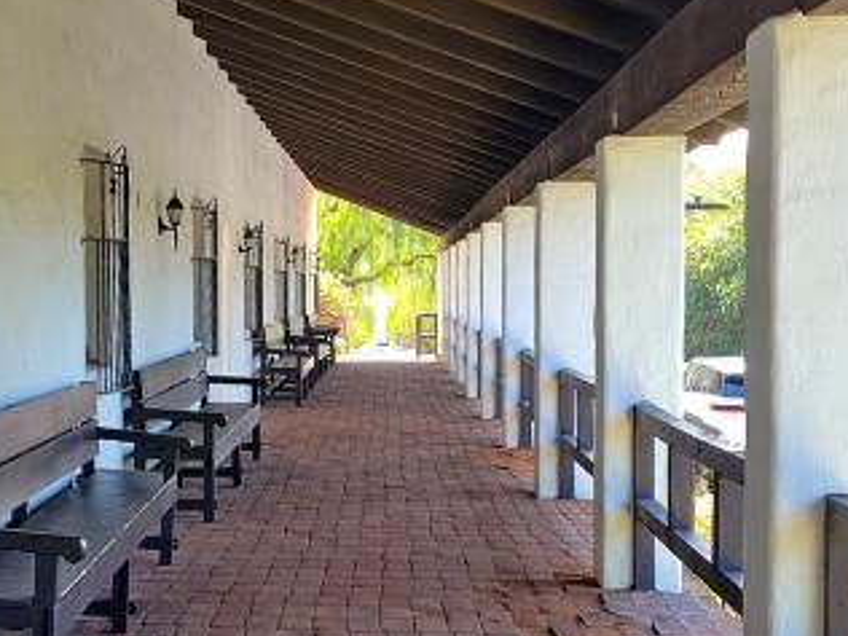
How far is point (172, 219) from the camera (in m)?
8.285
